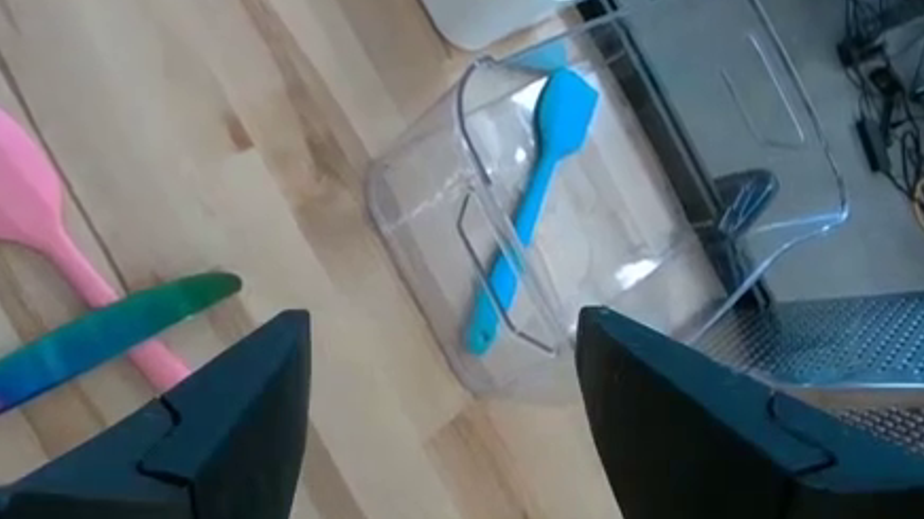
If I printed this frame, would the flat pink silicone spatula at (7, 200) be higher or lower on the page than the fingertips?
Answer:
higher
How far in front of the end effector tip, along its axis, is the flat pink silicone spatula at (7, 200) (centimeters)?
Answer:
about 16.8 cm
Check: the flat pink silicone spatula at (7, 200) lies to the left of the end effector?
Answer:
yes
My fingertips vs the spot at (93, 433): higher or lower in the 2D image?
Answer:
higher
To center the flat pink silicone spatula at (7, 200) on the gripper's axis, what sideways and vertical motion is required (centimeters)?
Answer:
16.7 cm to the left / 3.2 cm down
